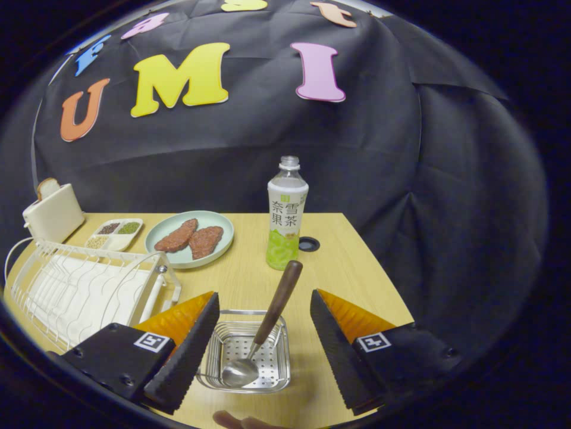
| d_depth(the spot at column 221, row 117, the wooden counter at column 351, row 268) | 0.140 metres |
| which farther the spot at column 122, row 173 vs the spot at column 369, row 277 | the spot at column 122, row 173 |
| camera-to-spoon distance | 0.123 metres |
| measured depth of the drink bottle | 0.263 metres |
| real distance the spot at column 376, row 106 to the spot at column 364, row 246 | 0.539 metres |
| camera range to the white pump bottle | no white pump bottle in view |
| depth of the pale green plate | 0.409 metres |
